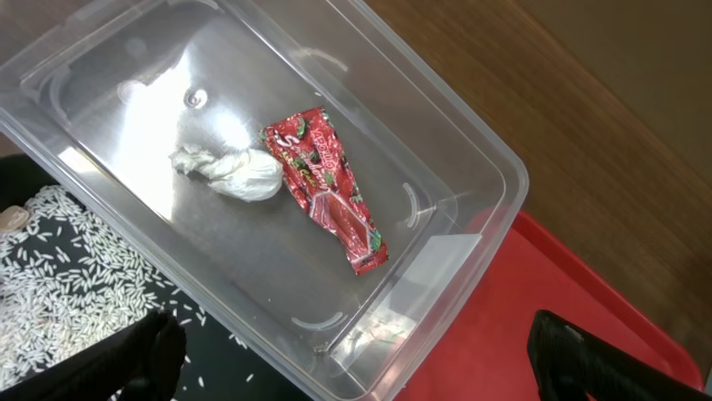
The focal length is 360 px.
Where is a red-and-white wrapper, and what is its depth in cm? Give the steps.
Location: (327, 184)
Edges: (290, 117), (367, 271)
Span in the image = √((367 − 290)² + (271 − 117)²) = 172 px
Real span ≈ 13.5 cm
Depth = focal length × real span / span in the image = 360 × 13.5 / 172 = 28.3 cm
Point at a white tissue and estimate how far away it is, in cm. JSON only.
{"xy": [235, 173], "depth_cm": 24.6}
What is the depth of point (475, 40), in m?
0.380
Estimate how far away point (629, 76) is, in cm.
43.5
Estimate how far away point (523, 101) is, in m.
0.381
